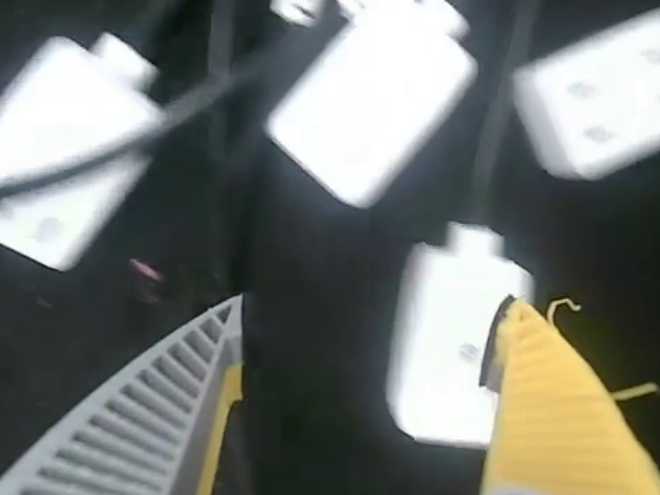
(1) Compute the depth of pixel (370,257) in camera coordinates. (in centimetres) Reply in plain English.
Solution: Pixel (370,257) lies at roughly 17.6 centimeters from the camera.
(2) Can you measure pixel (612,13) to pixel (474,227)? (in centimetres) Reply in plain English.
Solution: The real-world distance between pixel (612,13) and pixel (474,227) is approximately 6.9 centimeters.
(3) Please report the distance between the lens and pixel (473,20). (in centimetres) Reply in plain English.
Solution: From where the picture was taken, pixel (473,20) is about 17.0 centimeters away.
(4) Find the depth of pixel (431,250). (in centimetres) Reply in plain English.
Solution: Pixel (431,250) is at a depth of 17.4 centimeters.
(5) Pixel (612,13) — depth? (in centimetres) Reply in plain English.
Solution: The camera sees pixel (612,13) at a depth of 17.4 centimeters.
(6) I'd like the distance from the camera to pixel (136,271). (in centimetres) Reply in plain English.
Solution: From the viewpoint of this photo, pixel (136,271) is 17.0 centimeters away.
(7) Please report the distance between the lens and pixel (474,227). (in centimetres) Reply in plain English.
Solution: Pixel (474,227) sits 17.5 centimeters from the camera.
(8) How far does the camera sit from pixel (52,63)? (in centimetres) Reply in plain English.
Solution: Pixel (52,63) has a depth from the camera of 15.5 centimeters.
